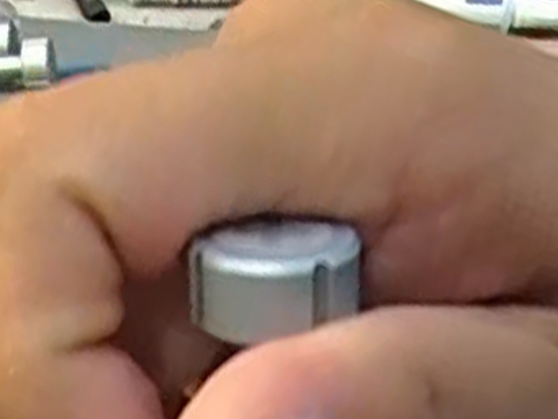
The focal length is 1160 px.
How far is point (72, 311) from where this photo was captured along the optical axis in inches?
4.33

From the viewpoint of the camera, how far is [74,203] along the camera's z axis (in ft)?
0.354

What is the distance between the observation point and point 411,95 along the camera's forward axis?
0.385ft

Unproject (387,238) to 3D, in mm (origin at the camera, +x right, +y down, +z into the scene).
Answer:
(11, 3, 121)

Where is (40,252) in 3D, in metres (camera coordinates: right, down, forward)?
(-0.023, 0.004, 0.108)

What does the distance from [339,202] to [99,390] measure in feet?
0.100

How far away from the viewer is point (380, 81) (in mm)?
116

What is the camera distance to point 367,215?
11.9 cm

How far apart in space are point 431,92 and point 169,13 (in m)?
0.315

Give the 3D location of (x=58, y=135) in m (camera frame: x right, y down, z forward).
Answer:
(-0.021, -0.007, 0.109)

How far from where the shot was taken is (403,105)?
117 millimetres

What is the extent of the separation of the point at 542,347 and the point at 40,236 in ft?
0.176

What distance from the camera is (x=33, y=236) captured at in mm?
108

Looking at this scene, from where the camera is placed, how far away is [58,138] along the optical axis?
0.109m

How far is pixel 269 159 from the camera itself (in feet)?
0.373

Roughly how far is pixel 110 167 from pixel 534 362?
49 mm

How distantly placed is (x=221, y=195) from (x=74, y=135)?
16 mm

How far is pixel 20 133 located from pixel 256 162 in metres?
0.023
